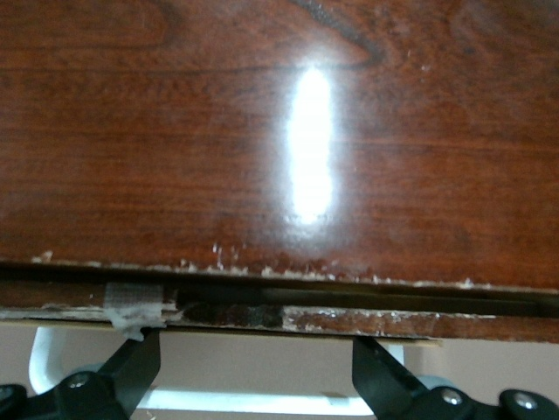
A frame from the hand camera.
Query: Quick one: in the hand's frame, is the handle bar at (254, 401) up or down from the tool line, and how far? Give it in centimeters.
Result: down: 4.9 cm
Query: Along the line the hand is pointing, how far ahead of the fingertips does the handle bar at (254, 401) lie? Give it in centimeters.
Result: roughly 2.7 cm
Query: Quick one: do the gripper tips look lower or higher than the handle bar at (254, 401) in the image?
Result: higher
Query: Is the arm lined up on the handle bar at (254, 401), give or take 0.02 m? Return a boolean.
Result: false
